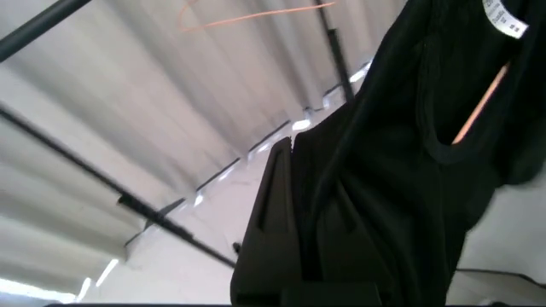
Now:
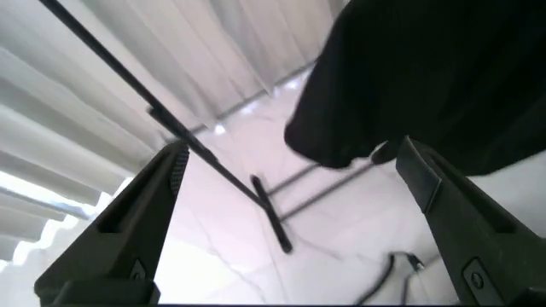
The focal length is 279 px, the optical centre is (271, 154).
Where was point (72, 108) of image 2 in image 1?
[50, 199]
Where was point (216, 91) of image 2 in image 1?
[192, 164]
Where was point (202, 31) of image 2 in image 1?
[174, 114]
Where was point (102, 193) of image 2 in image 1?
[82, 281]
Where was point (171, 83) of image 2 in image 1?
[147, 163]
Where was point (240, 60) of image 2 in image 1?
[212, 133]
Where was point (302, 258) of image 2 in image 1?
out of view
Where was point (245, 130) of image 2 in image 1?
[224, 198]
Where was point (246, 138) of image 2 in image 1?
[225, 206]
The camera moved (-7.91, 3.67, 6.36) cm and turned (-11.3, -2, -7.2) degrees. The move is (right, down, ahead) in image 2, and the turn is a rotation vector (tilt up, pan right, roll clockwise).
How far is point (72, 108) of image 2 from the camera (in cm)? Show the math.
Match in image 1: (50, 199)
Lens distortion: small
Without the rotation = (50, 199) rotated by (11.3, 2, 7.2) degrees = (66, 117)
Parallax in y = 117 − 108 = 9 px, too small to triangulate
Depth by eye ≈ 129.2 cm
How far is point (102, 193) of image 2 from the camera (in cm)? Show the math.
Match in image 1: (82, 281)
Lens distortion: small
Without the rotation = (82, 281) rotated by (11.3, 2, 7.2) degrees = (96, 196)
Parallax in x = 96 − 102 = -6 px, too small to triangulate
Depth by eye ≈ 156.3 cm
